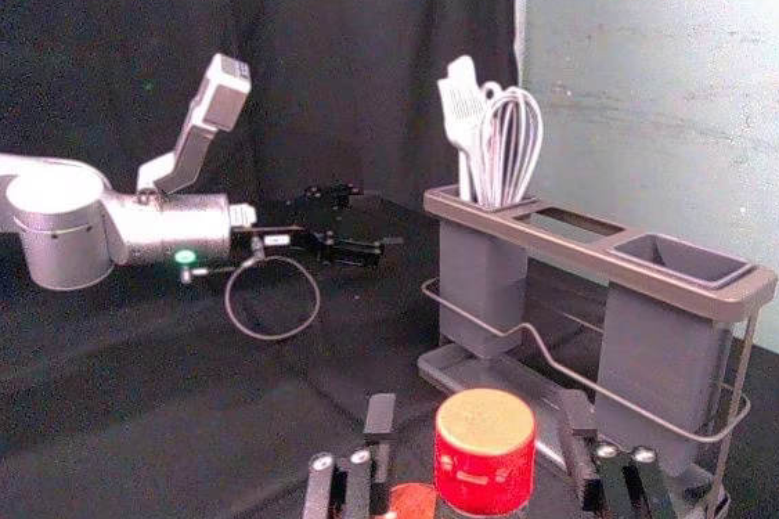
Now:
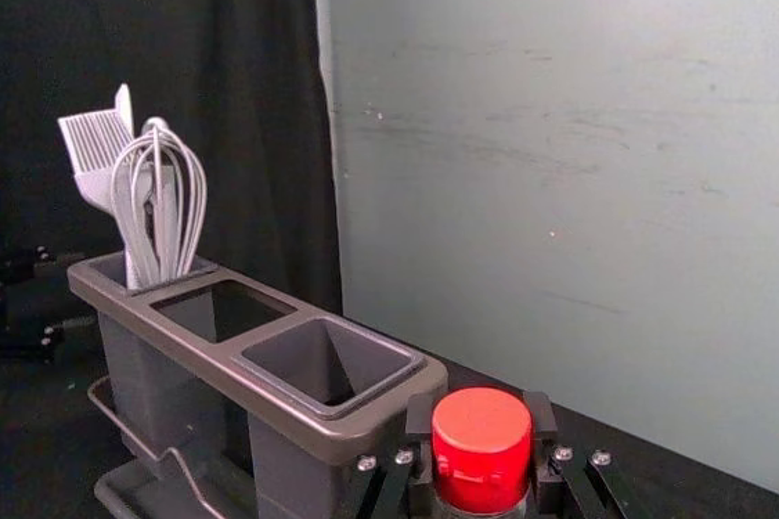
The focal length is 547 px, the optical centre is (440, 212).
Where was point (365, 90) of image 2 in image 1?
[556, 69]
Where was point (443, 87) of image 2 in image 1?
[638, 67]
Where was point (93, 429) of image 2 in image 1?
[388, 328]
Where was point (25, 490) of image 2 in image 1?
[360, 360]
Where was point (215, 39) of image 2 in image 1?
[427, 21]
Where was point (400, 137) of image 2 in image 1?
[588, 114]
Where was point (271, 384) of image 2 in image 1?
[653, 267]
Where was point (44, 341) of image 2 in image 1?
[376, 251]
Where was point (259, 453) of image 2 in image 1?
[614, 324]
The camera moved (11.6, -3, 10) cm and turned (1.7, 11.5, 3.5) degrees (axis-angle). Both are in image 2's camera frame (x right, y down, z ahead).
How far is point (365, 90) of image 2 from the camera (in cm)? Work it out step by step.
Same point in image 1: (556, 69)
Lens distortion: small
Corrected for the turn = (556, 69) rotated by (-1.7, -11.5, -3.5) degrees = (436, 86)
Disparity in x = 436 − 365 = 71 px
Pixels from centre = 436 − 440 = -4 px
Depth = (focal length × move right − pixels from centre × move ahead) ÷ disparity = (547 × 11.6 − (-4) × 10) ÷ 71 = (6345.2 − (-40)) ÷ 71 = 6385.2 ÷ 71 = 89.9 cm
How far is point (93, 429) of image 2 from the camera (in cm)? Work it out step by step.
Same point in image 1: (388, 328)
Lens distortion: small
Corrected for the turn = (388, 328) rotated by (-1.7, -11.5, -3.5) degrees = (281, 357)
Disparity in x = 281 − 93 = 188 px
Pixels from centre = 281 − 440 = -159 px
Depth = (focal length × move right − pixels from centre × move ahead) ÷ disparity = (547 × 11.6 − (-159) × 10) ÷ 188 = (6345.2 − (-1590)) ÷ 188 = 7935.2 ÷ 188 = 42.2 cm
